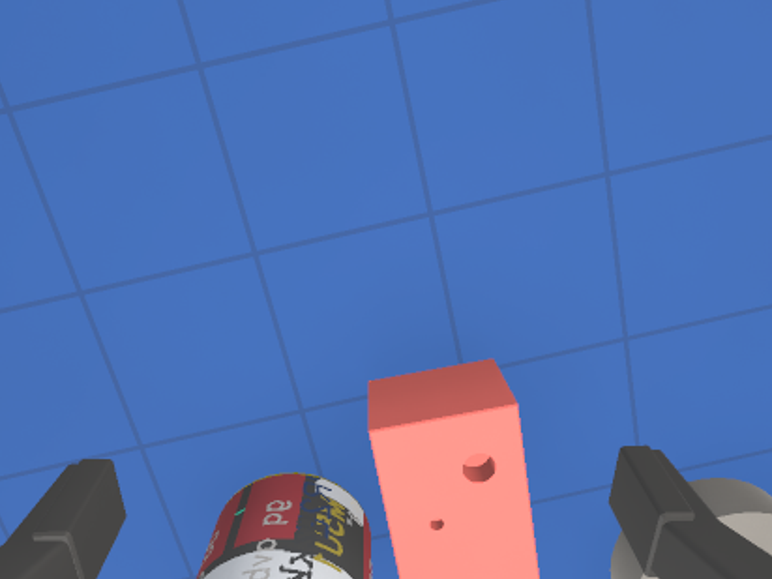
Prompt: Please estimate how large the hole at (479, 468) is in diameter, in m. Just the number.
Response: 0.01

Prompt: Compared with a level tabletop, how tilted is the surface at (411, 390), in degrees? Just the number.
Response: 90

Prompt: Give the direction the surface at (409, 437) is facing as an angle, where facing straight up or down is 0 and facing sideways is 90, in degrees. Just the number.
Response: 0

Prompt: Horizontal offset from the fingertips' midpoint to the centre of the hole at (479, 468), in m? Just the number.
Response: 0.04

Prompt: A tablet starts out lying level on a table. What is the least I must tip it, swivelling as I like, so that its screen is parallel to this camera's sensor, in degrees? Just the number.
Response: 16

